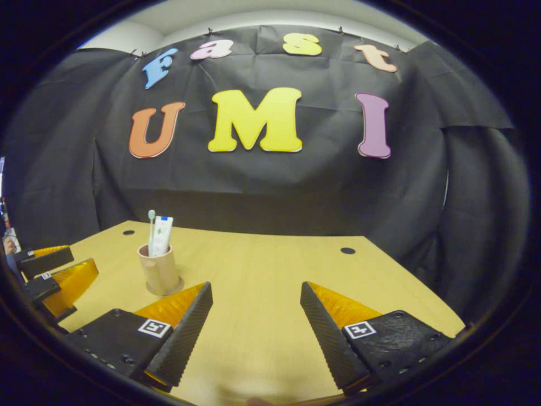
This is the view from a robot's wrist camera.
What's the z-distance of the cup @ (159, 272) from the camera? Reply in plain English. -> The camera sees the cup @ (159, 272) at a depth of 11.6 inches.
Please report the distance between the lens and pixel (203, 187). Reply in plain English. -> Seen from the camera, pixel (203, 187) lies at a depth of 26.1 inches.
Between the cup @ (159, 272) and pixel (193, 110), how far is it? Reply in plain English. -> The distance separating pixel (193, 110) and the cup @ (159, 272) is roughly 27.2 inches.
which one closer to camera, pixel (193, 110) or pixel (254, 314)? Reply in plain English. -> Comparing pixel (193, 110) and pixel (254, 314), the smaller distance from the camera belongs to pixel (254, 314).
